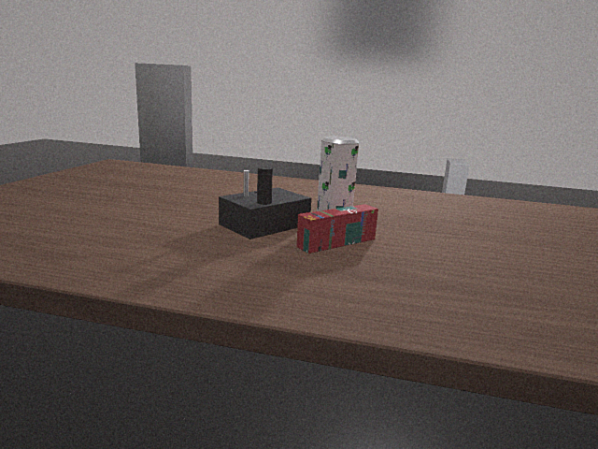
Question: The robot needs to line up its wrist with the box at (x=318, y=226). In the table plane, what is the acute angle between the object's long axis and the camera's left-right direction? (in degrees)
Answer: about 35°

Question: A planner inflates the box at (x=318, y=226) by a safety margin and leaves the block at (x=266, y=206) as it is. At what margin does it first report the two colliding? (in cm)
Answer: about 5.8 cm

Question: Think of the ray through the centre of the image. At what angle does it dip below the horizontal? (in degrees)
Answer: about 18°

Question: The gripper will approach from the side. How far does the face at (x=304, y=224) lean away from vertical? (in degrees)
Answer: about 0°

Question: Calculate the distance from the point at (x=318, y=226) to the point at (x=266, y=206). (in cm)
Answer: about 8.8 cm

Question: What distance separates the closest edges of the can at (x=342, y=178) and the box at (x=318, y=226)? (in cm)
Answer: about 1.5 cm

